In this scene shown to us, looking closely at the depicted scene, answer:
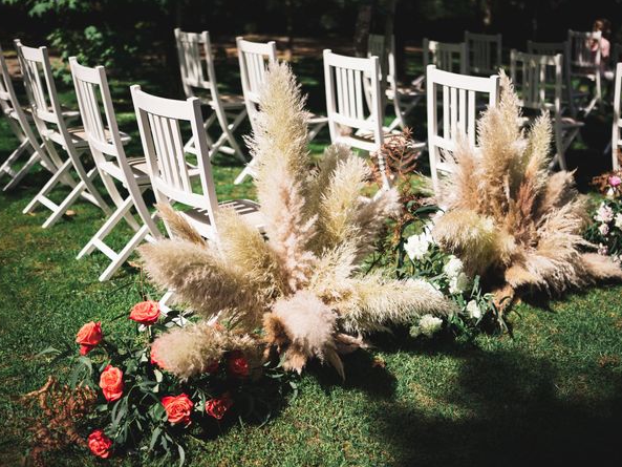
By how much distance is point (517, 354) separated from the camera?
3.25 m

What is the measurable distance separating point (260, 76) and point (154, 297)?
8.66 ft

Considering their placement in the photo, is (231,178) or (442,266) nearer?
(442,266)

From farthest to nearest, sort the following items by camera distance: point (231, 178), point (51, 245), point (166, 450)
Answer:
point (231, 178) → point (51, 245) → point (166, 450)

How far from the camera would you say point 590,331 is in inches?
134

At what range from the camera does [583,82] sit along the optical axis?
992 centimetres

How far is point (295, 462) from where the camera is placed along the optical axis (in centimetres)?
265

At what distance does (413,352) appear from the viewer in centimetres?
329

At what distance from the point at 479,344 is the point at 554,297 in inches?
27.0

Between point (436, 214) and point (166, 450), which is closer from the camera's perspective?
point (166, 450)

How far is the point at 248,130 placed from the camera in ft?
26.2

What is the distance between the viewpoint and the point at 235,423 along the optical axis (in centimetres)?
286

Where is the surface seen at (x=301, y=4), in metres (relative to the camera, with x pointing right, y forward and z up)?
(-0.26, 18.08, 6.21)

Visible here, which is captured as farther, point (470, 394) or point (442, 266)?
point (442, 266)

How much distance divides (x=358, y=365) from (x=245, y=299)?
720 millimetres

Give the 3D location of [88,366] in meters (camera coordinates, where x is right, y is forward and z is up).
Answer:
(-0.91, 2.73, -0.54)

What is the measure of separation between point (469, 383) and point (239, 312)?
111 cm

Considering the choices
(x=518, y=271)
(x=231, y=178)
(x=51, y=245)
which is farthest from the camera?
(x=231, y=178)

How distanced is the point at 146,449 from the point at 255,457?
1.45 feet

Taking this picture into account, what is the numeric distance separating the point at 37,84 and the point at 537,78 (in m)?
4.17

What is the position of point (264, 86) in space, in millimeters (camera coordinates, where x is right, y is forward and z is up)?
(-192, 2766, 610)

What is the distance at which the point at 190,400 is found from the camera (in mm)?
2770

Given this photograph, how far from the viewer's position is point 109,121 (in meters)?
3.87
